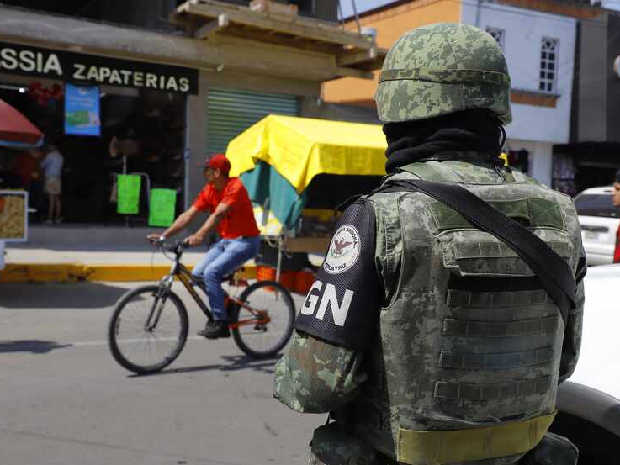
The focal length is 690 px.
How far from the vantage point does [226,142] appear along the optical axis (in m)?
15.5

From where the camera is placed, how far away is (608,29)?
20.7 m

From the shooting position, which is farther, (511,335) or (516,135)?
(516,135)

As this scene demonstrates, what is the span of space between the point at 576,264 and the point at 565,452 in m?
0.51

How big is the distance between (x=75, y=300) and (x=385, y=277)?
809 cm

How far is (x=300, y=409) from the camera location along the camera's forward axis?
1.59 meters

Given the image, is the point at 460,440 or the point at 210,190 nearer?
the point at 460,440

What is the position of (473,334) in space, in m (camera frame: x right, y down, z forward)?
(0.38, 0.24, 1.58)

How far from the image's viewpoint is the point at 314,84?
53.5 ft

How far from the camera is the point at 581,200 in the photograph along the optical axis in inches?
453

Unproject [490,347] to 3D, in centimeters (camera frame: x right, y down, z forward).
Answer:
(42, 27, 160)

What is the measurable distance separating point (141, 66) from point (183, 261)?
4564 mm

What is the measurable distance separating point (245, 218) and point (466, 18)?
15.1 metres

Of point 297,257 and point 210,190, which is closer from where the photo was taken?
point 210,190

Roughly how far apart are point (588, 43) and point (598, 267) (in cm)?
2045

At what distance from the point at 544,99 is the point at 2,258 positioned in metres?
17.0

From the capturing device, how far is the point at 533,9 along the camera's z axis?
20.4 m

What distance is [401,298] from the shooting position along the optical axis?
5.08ft

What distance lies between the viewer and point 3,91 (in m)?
13.6

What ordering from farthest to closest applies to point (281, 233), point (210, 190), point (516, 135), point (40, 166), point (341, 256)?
point (516, 135)
point (40, 166)
point (281, 233)
point (210, 190)
point (341, 256)

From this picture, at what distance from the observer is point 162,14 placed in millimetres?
14870

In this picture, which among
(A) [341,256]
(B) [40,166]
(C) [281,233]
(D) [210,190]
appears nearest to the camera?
(A) [341,256]

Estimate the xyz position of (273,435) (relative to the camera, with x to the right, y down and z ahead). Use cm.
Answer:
(-23, 130, 439)
